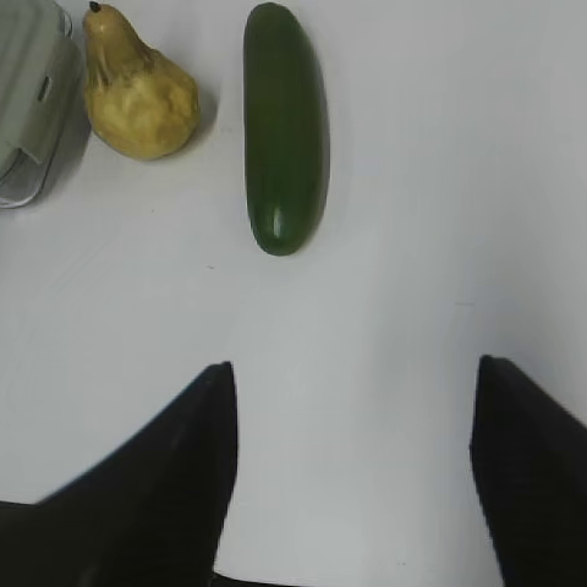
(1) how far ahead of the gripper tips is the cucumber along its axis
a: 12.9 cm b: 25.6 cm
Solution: b
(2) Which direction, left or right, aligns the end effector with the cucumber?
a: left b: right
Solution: a
